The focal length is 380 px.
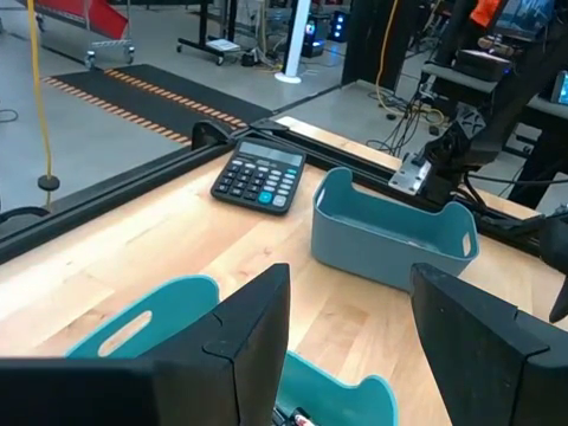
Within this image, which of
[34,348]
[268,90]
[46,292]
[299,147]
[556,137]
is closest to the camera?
[34,348]

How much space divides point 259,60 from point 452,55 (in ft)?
12.612

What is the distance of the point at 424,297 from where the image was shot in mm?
91

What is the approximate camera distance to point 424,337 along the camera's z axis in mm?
92

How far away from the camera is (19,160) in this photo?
2.098m

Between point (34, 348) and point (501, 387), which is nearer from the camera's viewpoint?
point (501, 387)

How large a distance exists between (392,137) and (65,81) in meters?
2.632

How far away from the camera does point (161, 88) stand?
129.48 inches

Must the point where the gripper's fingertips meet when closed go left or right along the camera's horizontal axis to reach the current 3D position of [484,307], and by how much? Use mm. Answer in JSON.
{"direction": "right", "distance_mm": 22}

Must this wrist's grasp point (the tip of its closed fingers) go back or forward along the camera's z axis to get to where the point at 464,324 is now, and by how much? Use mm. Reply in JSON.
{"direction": "back", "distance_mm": 36}

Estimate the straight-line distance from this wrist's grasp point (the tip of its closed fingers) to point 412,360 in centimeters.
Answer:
32.6

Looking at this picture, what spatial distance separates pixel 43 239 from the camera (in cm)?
44.2

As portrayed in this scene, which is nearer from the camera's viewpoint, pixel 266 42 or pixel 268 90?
pixel 268 90

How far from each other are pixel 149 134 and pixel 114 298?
93.02 inches

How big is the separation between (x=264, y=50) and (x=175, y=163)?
14.457 ft

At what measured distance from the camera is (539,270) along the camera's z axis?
550mm

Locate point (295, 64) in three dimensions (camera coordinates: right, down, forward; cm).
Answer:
(13.1, -162.8, 421.4)

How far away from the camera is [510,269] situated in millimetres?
541

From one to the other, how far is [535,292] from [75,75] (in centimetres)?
359.0

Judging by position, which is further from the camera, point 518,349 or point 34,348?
point 34,348

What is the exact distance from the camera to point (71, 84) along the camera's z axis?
3.041 m

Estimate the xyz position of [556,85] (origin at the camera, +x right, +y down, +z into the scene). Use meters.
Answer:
(0.656, -0.307, 0.865)

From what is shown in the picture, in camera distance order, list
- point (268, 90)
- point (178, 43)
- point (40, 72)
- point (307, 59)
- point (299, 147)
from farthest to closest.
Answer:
point (307, 59)
point (178, 43)
point (268, 90)
point (40, 72)
point (299, 147)

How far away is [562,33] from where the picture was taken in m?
0.415

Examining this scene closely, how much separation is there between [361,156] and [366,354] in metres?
0.472

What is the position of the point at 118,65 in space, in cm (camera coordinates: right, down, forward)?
(-148.2, -133.1, 358.8)

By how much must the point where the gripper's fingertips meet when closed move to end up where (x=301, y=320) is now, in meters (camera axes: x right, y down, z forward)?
(0.000, 0.094, 0.299)
